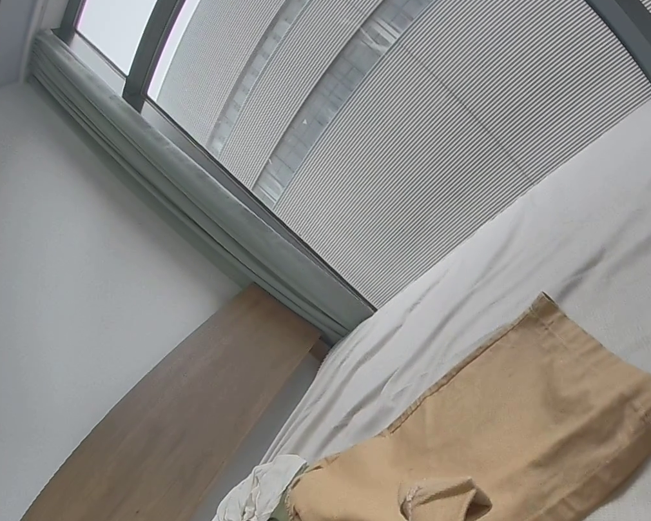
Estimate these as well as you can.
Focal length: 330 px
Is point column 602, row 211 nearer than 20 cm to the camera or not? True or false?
false
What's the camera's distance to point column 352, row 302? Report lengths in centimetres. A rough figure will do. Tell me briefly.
I'd say 142 cm.
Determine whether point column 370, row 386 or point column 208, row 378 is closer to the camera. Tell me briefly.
It looks like point column 370, row 386 is nearer.
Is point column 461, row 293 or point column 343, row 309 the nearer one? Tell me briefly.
Point column 461, row 293 is the nearer one.
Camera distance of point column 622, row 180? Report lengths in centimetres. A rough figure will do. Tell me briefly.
Approximately 40 cm.
